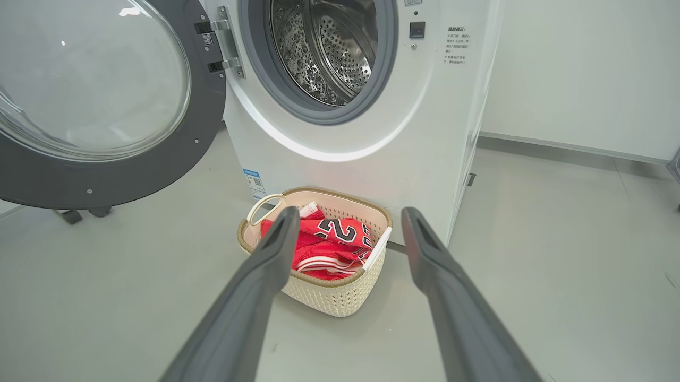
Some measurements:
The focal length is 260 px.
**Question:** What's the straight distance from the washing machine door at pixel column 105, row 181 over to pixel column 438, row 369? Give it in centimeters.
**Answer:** Close to 67.1 centimeters.

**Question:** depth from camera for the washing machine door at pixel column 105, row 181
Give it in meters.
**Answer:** Maybe 0.456 meters.

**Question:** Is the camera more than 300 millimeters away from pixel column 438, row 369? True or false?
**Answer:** true

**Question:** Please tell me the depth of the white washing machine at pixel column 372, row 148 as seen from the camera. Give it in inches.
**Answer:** 21.1 inches, roughly.

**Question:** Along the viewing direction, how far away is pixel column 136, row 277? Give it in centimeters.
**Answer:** That's 69.9 centimeters.

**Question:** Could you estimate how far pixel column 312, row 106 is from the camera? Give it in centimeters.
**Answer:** I'd say 57.0 centimeters.

